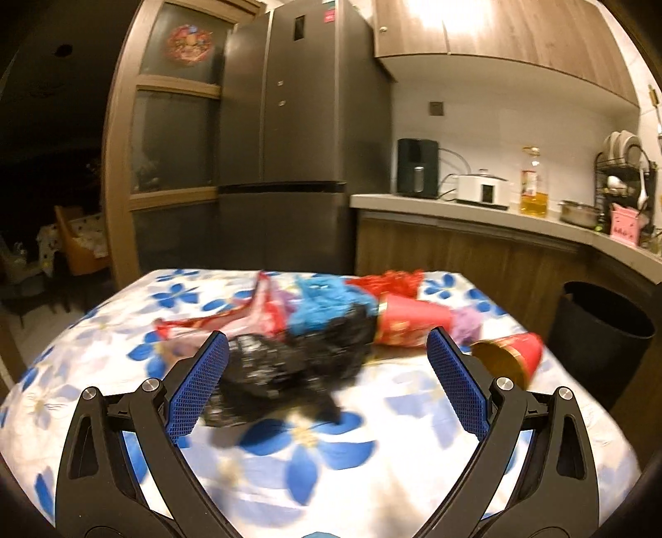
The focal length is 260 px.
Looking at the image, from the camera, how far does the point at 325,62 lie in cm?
73.3

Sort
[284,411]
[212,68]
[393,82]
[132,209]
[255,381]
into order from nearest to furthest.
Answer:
1. [255,381]
2. [284,411]
3. [132,209]
4. [212,68]
5. [393,82]

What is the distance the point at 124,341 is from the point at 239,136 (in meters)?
1.074

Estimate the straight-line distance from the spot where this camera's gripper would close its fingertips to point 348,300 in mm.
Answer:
234

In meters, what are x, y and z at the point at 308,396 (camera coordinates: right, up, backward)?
(-0.016, -0.108, -0.185)

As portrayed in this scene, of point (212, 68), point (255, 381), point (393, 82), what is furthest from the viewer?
point (393, 82)

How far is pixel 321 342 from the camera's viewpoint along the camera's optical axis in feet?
0.713

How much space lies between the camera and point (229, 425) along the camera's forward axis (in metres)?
0.148

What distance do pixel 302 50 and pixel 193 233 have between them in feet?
3.463

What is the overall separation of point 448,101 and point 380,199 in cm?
87.2

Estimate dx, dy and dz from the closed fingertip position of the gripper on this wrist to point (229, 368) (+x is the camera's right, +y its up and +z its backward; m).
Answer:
(-0.070, -0.040, -0.029)

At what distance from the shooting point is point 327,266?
97.1 centimetres

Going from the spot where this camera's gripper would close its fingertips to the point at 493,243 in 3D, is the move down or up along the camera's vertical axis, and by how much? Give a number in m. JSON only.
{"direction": "up", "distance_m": 0.107}

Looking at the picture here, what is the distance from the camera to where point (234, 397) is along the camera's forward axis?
15.4cm

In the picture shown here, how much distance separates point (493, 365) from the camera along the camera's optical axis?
201mm

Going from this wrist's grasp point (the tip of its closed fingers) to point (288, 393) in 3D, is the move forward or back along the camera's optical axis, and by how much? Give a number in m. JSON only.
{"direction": "forward", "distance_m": 0.053}

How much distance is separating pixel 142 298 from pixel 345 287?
0.359 metres

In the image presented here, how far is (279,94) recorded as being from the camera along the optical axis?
86.4 cm

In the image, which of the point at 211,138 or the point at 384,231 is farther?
the point at 211,138

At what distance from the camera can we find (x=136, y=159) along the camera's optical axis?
831 mm

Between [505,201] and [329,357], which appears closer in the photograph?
[329,357]

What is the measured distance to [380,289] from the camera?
0.380 m

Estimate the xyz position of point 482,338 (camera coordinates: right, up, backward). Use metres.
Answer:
(0.224, -0.109, -0.306)

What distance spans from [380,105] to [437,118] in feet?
1.197

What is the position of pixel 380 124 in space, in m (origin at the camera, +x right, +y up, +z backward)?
(0.265, 0.710, -1.132)

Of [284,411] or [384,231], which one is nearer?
[284,411]

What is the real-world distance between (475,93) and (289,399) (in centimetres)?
161.7
